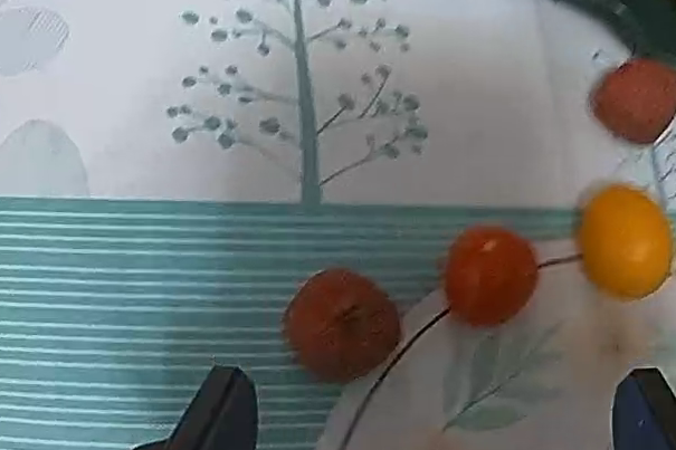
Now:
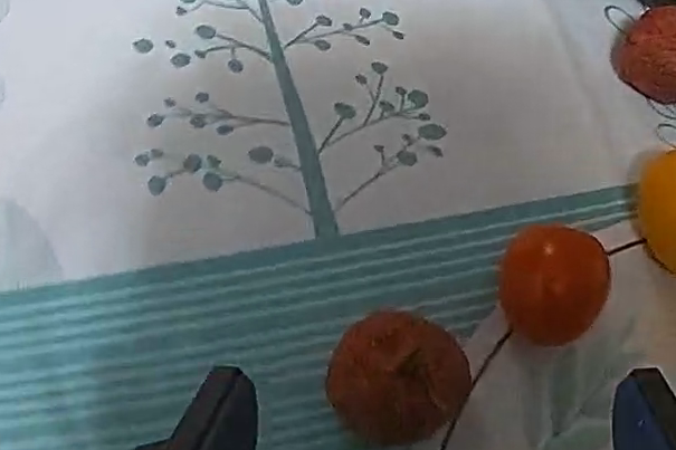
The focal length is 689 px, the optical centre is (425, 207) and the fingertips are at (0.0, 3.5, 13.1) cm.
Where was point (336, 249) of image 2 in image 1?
[316, 214]
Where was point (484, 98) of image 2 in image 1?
[467, 113]
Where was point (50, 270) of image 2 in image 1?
[80, 188]
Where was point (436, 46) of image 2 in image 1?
[436, 61]
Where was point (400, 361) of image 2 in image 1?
[342, 312]
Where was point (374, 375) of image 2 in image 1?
[322, 321]
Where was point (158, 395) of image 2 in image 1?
[149, 304]
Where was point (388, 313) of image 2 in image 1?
[343, 272]
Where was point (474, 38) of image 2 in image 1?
[471, 60]
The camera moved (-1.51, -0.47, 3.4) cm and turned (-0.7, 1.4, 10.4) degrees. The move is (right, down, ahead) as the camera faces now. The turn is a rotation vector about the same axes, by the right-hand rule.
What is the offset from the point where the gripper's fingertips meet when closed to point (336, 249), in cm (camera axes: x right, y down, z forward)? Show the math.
In image 1: (316, 214)
Lens distortion: small
Corrected for the turn = (316, 214) rotated by (0.7, -1.4, -10.4) degrees = (301, 227)
Shift in x = 301 - 336 = -35 px
Pixels from centre = 301 - 425 = -124 px
Depth = (focal length * move right - pixels from centre * move ahead) / shift = (689 * (-1.51) - (-124) * 3.4) / (-35) = (-1040.39 - (-421.6)) / (-35) = -618.79 / (-35) = 17.7 cm
Right of the camera = (x - centre x) * depth / focal length = (336 - 425) * 17.7 / 689 = -2.3 cm
Down from the camera = (y - centre y) * depth / focal length = (249 - 207) * 17.7 / 689 = 1.1 cm
Offset = (right, down, depth) - fingertips = (-2.3, 1.1, 17.7) - (0.0, 3.5, 13.1) = (-2.3, -2.4, 4.6) cm
Between the fingers? no
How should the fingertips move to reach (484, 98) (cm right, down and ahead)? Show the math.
In image 1: (467, 113)
Lens distortion: small
Corrected for the turn = (467, 113) rotated by (0.7, -1.4, -10.4) degrees = (432, 100)
Shift in x = 432 - 484 = -52 px
Pixels from centre = 432 - 425 = 7 px
Depth = (focal length * move right - pixels from centre * move ahead) / shift = (689 * (-1.51) - 7 * 3.4) / (-52) = (-1040.39 - 23.8) / (-52) = -1064.19 / (-52) = 20.5 cm
Right of the camera = (x - centre x) * depth / focal length = (484 - 425) * 20.5 / 689 = 1.8 cm
Down from the camera = (y - centre y) * depth / focal length = (98 - 207) * 20.5 / 689 = -3.2 cm
Offset = (right, down, depth) - fingertips = (1.8, -3.2, 20.5) - (0.0, 3.5, 13.1) = (1.8, -6.7, 7.4) cm
Between the fingers? no
